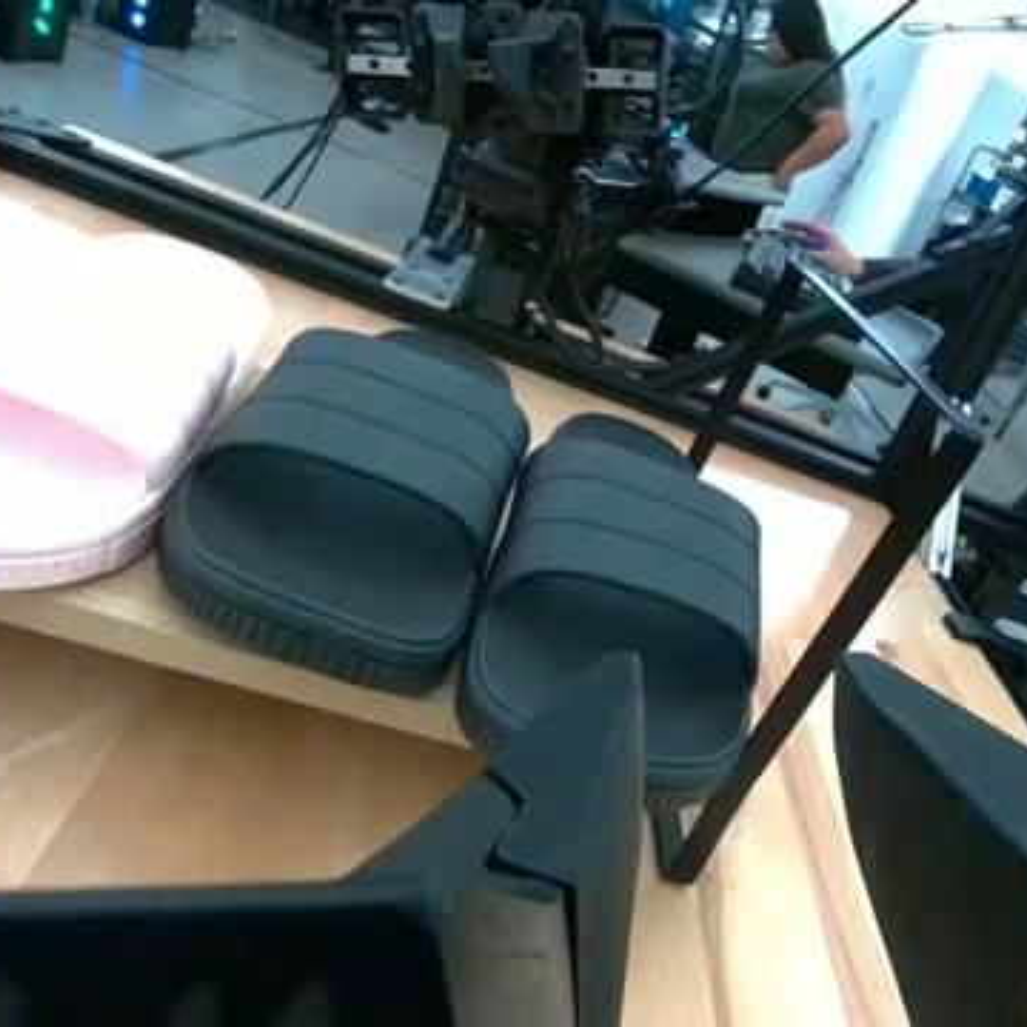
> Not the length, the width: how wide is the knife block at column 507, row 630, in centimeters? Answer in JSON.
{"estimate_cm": null}
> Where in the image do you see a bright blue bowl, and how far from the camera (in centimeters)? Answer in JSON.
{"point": null, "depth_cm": null}
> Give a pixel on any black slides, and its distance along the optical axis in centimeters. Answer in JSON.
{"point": [480, 543], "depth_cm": 28.0}
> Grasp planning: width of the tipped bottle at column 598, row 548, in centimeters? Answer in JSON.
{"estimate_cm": null}
